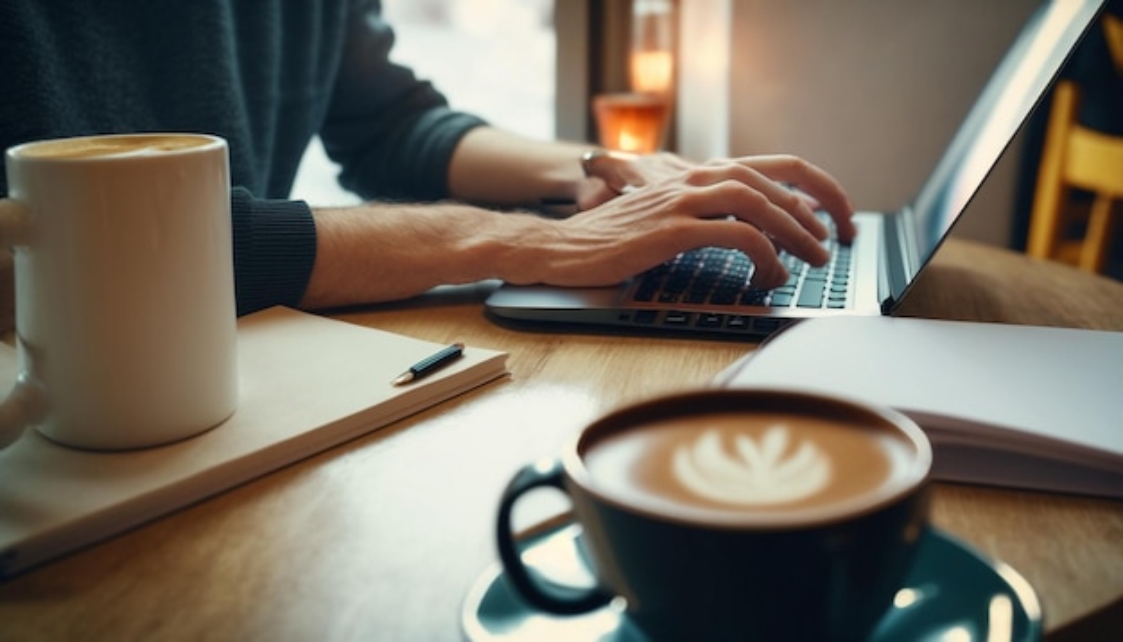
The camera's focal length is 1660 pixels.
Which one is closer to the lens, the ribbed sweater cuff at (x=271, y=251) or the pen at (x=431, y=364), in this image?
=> the pen
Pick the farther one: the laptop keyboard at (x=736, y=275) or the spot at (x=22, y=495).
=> the laptop keyboard at (x=736, y=275)
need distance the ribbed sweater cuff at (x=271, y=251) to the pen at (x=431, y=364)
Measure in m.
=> 0.210 meters
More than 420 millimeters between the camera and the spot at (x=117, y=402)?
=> yep
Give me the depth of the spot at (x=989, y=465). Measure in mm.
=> 876 millimeters
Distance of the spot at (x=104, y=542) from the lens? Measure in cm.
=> 82.8 centimeters
